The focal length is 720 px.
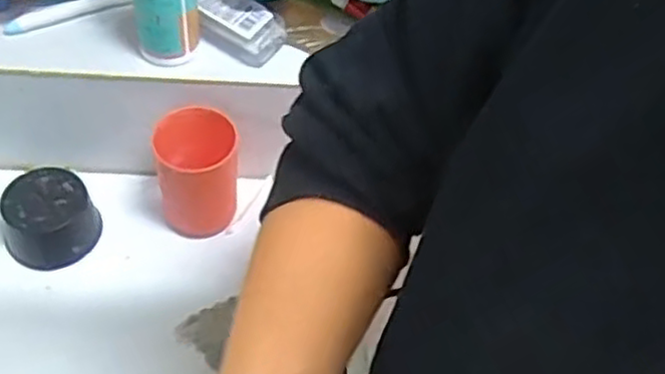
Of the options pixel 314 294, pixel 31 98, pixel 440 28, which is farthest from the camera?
pixel 31 98

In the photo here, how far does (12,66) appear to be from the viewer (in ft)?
1.872

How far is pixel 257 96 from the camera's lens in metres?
0.608

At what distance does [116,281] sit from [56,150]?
0.426 ft

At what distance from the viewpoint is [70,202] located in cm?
58.2

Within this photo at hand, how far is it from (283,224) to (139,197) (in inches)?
13.08

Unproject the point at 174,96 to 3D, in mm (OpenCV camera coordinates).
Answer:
(-130, -74, 592)

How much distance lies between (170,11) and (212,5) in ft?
0.175

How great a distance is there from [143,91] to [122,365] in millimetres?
238

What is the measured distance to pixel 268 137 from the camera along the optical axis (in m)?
0.636

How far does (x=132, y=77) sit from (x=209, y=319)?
0.208 m

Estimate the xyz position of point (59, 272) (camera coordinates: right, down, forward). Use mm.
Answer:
(-227, 71, 601)

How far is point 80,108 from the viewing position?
60.0 cm

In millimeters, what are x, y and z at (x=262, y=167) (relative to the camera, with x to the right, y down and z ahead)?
(-64, -17, 661)

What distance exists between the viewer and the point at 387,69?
0.314 m

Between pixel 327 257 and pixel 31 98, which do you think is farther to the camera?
pixel 31 98

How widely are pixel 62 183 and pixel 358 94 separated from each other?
358 millimetres

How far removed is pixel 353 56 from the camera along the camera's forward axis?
0.343m

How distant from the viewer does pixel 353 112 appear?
32.4 centimetres

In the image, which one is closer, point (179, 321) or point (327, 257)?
point (327, 257)

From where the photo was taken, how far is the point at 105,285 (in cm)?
60.6

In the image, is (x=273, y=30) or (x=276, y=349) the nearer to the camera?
(x=276, y=349)

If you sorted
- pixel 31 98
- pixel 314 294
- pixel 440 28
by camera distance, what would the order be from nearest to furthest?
pixel 440 28 < pixel 314 294 < pixel 31 98
